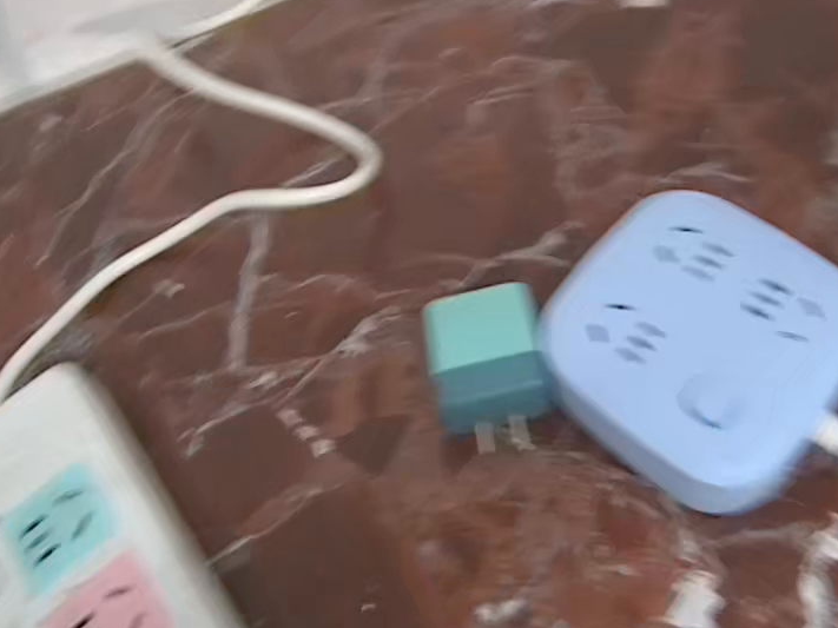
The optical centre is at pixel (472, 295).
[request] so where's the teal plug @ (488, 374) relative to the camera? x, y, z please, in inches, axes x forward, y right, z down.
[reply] (11.6, 0.2, 1.0)
